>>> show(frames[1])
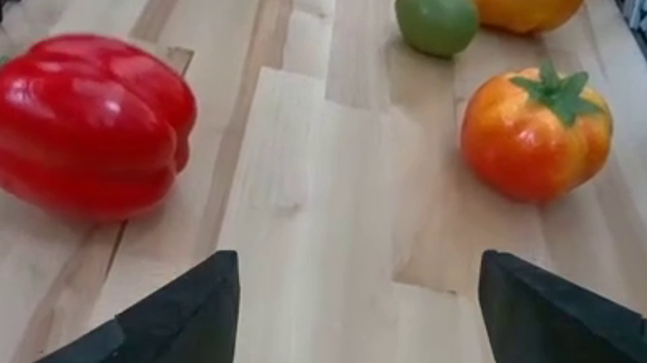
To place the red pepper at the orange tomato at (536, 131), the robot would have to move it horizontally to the right in the image.
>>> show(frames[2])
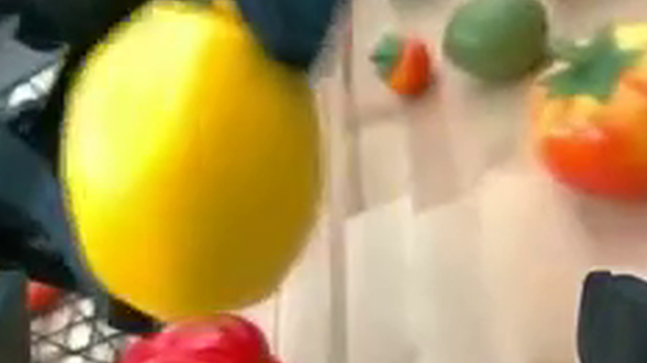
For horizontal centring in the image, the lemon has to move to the right.
